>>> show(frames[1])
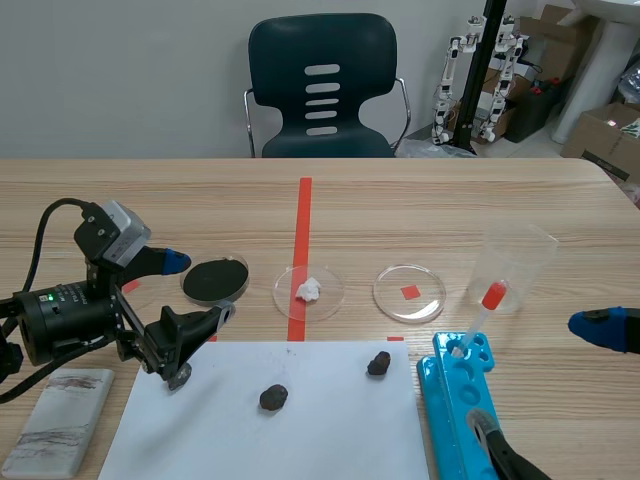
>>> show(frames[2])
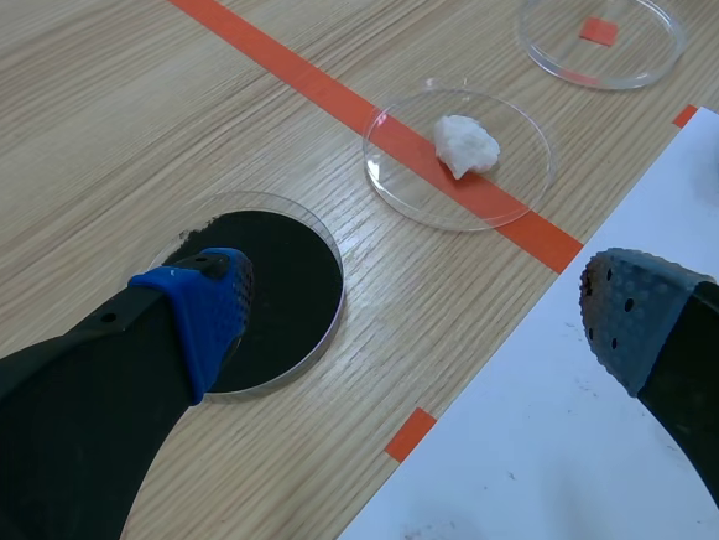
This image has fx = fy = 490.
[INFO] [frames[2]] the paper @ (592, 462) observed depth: 16.3 centimeters
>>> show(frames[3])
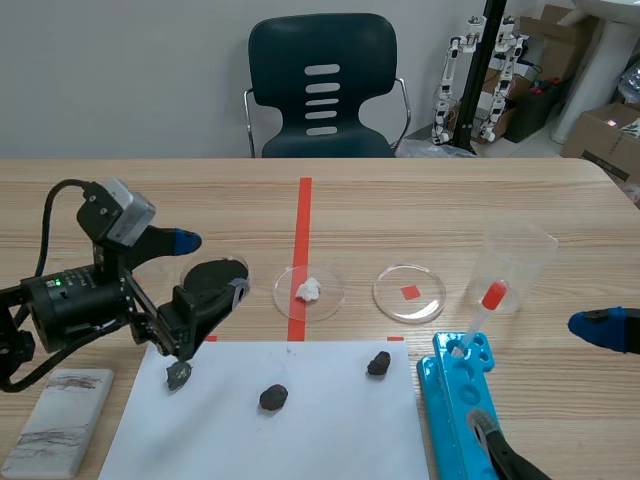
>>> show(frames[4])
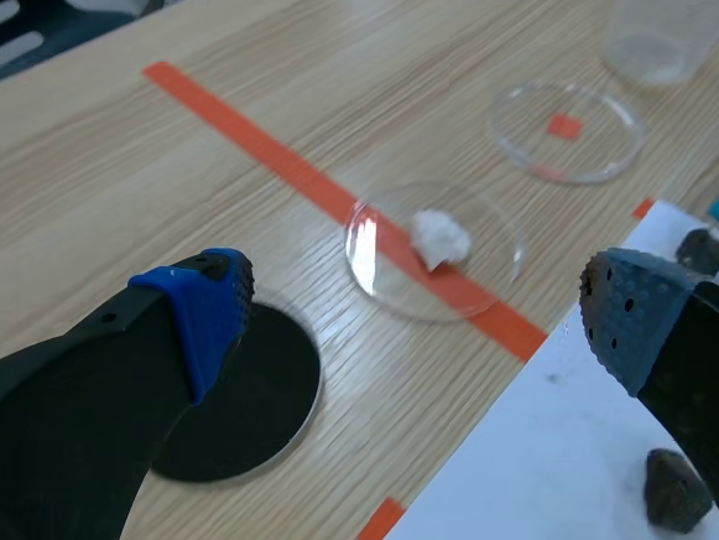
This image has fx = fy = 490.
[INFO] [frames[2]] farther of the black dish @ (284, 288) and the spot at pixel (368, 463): the black dish @ (284, 288)
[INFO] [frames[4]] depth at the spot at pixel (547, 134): 30.0 centimeters
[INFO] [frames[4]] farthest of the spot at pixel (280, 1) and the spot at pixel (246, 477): the spot at pixel (280, 1)
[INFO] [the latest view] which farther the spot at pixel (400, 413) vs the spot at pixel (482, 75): the spot at pixel (482, 75)
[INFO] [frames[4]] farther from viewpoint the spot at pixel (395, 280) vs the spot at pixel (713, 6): the spot at pixel (713, 6)
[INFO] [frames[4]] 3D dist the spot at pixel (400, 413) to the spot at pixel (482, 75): 24.7 centimeters
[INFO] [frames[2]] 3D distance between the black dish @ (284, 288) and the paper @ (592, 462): 12.8 centimeters
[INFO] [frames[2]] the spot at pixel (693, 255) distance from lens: 20.2 centimeters
